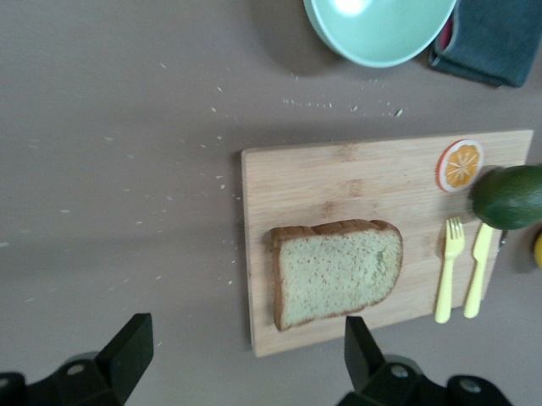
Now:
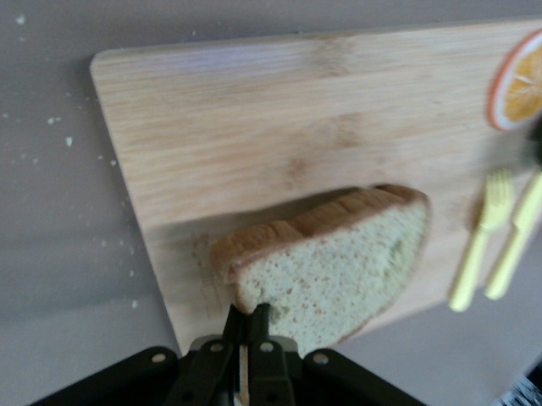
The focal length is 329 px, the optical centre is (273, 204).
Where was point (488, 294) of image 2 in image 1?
[465, 313]
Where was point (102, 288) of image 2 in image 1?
[217, 268]
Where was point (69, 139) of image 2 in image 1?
[222, 185]
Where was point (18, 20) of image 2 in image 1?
[218, 137]
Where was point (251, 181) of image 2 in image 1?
[304, 211]
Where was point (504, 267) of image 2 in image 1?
[473, 291]
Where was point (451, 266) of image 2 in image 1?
[431, 284]
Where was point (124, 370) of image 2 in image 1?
on the gripper
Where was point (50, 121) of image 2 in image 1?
[217, 177]
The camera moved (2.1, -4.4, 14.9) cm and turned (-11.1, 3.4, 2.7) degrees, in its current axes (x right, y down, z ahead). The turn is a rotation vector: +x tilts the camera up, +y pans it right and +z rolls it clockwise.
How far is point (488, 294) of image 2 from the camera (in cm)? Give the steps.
Same point in image 1: (465, 313)
Lens distortion: small
Without the rotation = (465, 313) rotated by (11.1, -3.4, -2.7) degrees = (436, 236)
Shift in y = 236 - 294 = -58 px
Pixels from centre = 236 - 204 = 32 px
Depth = (focal length × move down - pixels from centre × move ahead) / shift = (329 × (-4.4) - 32 × 14.9) / (-58) = (-1447.6 - 476.8) / (-58) = -1924.4 / (-58) = 33.2 cm
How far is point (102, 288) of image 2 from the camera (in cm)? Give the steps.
Same point in image 1: (217, 268)
Lens distortion: small
Without the rotation = (217, 268) rotated by (11.1, -3.4, -2.7) degrees = (199, 207)
Shift in x = 199 - 102 = 97 px
Pixels from centre = 199 - 273 = -74 px
Depth = (focal length × move right - pixels from centre × move ahead) / shift = (329 × 2.1 - (-74) × 14.9) / 97 = (690.9 - (-1102.6)) / 97 = 1793.5 / 97 = 18.5 cm
